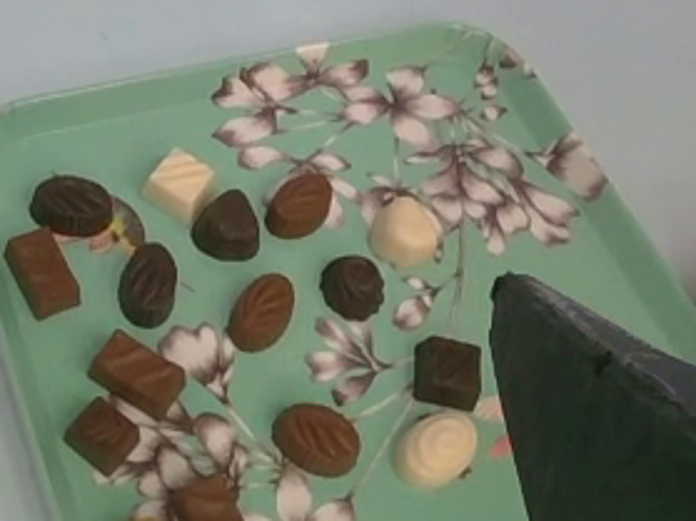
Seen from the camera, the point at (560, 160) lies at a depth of 52 centimeters.
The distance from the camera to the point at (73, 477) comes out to 36 centimeters.
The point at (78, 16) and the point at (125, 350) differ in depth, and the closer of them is the point at (125, 350).
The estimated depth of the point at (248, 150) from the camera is 47 centimeters.
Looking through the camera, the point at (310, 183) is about 46 centimeters away.
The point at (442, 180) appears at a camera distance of 49 centimeters.
